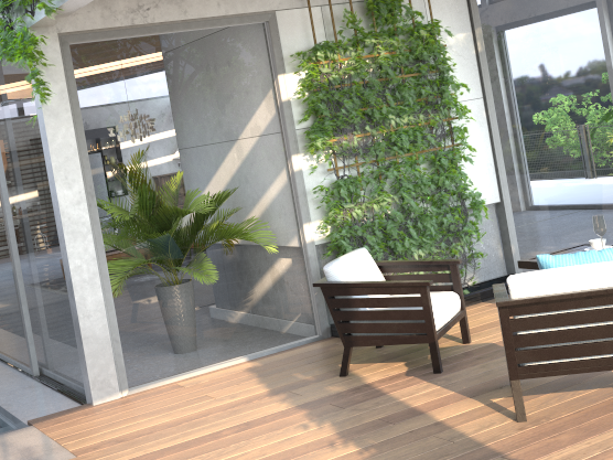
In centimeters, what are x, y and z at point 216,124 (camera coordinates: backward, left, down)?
(-749, 69, -82)

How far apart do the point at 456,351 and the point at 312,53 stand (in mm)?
2561

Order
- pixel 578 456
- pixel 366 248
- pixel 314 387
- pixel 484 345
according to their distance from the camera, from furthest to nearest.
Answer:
pixel 366 248 → pixel 484 345 → pixel 314 387 → pixel 578 456

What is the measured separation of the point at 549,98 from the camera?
9253mm

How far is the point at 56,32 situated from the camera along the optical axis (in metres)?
6.77

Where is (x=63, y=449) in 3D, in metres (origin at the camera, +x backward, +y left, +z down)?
(-6.01, 1.49, 1.34)

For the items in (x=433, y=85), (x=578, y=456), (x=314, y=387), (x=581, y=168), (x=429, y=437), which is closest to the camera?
(x=578, y=456)

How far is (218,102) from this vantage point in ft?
24.6

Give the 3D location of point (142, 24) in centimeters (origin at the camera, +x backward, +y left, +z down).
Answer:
(-712, 121, -152)

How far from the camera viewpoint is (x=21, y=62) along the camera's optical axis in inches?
243

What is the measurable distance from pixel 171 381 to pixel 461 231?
2815 millimetres

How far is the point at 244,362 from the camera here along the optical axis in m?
7.56

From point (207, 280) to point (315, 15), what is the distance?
7.66 feet

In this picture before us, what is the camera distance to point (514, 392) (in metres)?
5.30

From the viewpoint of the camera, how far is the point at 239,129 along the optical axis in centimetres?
759

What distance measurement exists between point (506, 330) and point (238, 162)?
119 inches

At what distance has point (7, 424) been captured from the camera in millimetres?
7156

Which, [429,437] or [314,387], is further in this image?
[314,387]

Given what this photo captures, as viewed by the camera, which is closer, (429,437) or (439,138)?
(429,437)

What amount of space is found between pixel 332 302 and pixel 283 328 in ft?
4.08

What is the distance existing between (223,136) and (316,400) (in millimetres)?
2313

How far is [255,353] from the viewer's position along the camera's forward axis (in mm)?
7665

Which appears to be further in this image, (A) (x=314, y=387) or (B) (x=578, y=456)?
(A) (x=314, y=387)
